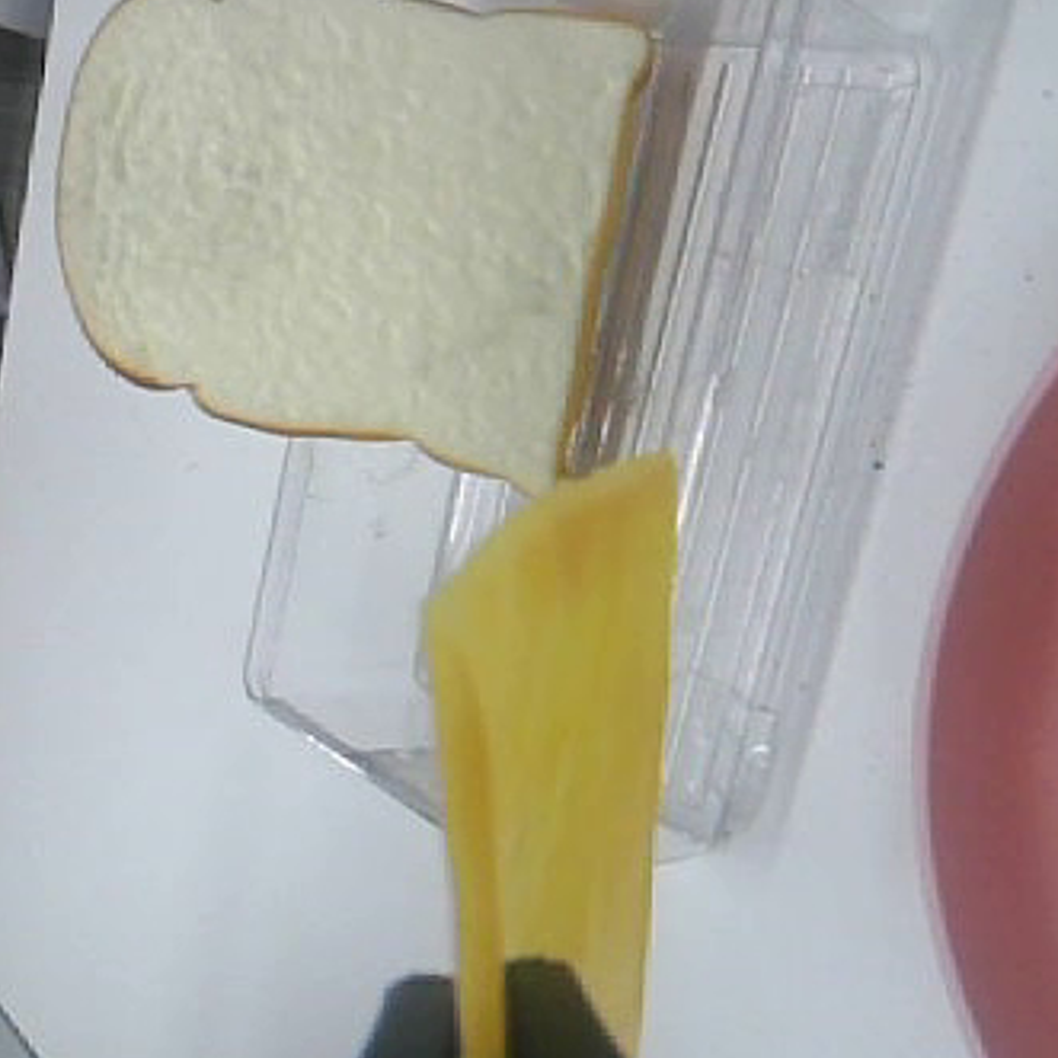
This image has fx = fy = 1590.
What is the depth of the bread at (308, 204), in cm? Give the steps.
Physical size ≈ 12.7 cm
Opposite edges: (63, 156), (602, 263)
Size in the image = √((602 - 63)² + (263 - 156)²) = 550 px
Depth = focal length · physical size / size in the image = 1590 · 12.7 / 550 = 36.7 cm
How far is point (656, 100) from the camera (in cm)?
35.8
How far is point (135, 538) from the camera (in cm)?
57.2
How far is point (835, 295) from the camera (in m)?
0.330
